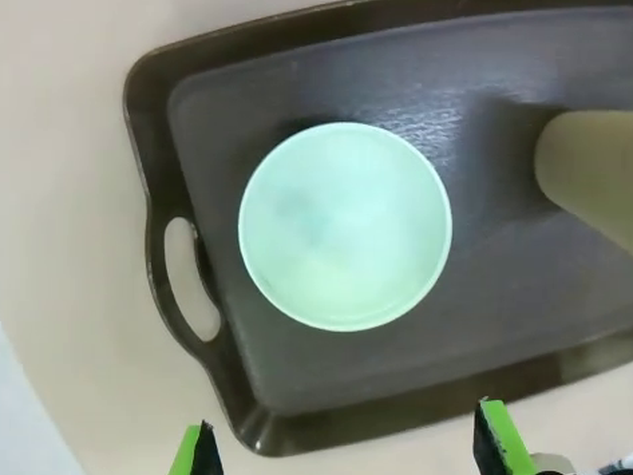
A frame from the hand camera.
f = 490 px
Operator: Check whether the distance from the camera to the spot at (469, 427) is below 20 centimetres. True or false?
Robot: False
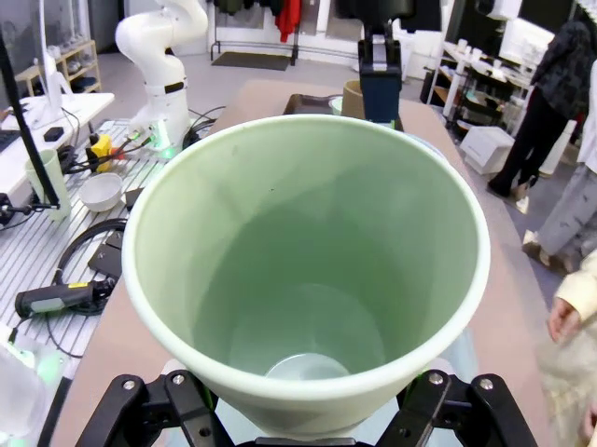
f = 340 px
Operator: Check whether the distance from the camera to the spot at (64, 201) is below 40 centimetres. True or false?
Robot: False
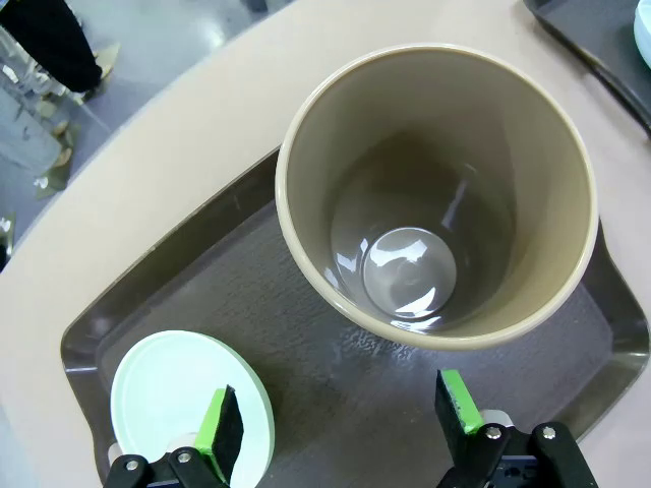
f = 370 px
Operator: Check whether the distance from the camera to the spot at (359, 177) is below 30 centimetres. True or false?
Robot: True
